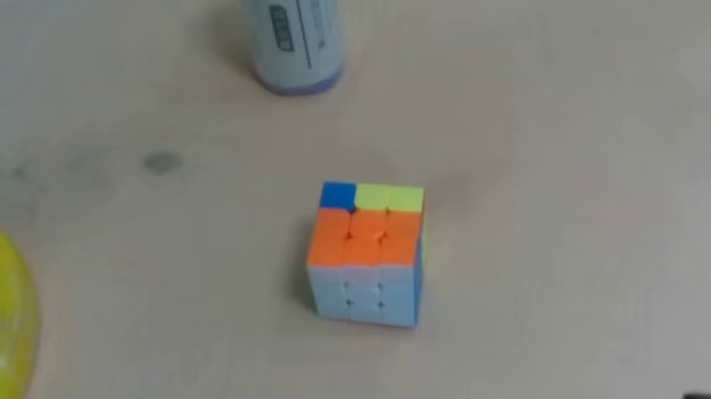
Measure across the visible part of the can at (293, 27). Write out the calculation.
True size ≈ 6.3 cm
Opposite edges: (249, 33), (341, 21)
Apparent size = √((341 - 249)² + (33 - 21)²) = 93 px
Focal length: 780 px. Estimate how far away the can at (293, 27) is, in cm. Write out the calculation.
Depth = focal length · true size / apparent size = 780 · 6.3 / 93 = 52.8 cm
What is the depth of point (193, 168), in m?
0.508
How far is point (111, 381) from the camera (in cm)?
41.9
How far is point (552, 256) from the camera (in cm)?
45.5
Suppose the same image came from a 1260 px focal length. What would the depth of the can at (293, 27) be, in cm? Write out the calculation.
Depth = focal length · true size / apparent size = 1260 · 6.3 / 93 = 85.4 cm
